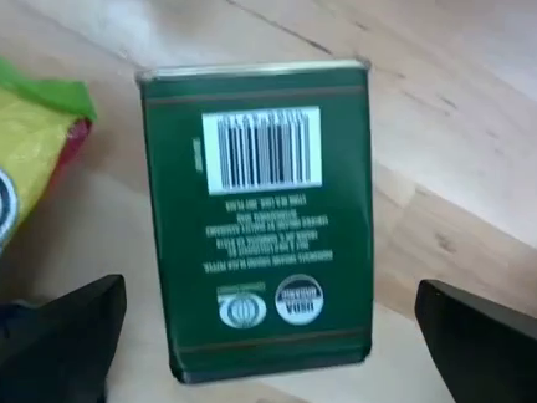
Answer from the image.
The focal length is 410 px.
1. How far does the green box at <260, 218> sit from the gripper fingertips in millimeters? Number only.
22
